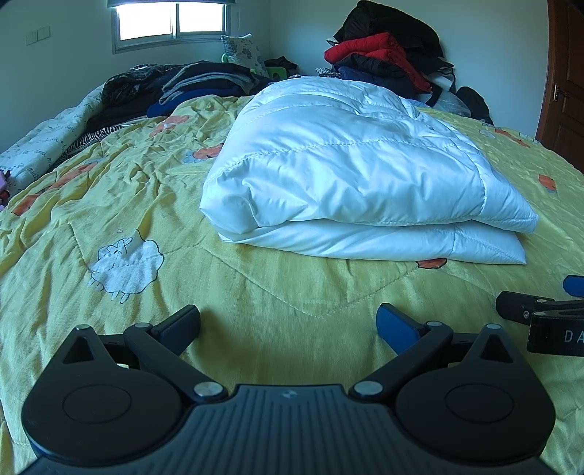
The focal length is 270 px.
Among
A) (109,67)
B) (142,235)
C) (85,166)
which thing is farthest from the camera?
(109,67)

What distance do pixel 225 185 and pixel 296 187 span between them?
4.3cm

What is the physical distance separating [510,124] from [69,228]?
8.148ft

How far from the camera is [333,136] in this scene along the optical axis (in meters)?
0.154

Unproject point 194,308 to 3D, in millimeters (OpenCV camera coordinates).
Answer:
(-49, 34, 133)

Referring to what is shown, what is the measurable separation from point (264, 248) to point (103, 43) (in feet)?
6.886

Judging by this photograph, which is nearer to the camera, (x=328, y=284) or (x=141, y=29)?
(x=328, y=284)

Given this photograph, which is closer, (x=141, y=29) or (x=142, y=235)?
(x=142, y=235)

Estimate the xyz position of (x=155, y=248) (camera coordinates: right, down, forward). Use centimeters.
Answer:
(-10.2, 0.4, 19.2)

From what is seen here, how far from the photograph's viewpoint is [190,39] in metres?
1.675

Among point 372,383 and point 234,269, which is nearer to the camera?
point 372,383

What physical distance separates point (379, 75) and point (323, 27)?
3.919 feet

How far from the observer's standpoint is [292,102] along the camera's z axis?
19.3 cm

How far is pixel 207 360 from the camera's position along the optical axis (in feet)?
0.414

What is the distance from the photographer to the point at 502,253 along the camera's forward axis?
0.553 feet

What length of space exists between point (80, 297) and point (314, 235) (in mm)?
171

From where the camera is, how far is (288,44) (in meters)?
2.230

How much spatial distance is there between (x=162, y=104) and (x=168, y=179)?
0.528m

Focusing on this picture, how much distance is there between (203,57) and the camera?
6.080 feet

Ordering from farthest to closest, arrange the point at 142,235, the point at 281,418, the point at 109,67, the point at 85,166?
the point at 109,67, the point at 85,166, the point at 142,235, the point at 281,418

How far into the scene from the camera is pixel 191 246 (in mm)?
194

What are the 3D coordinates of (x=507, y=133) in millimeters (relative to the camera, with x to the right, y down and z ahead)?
(715, -361, 631)

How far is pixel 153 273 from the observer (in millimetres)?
172
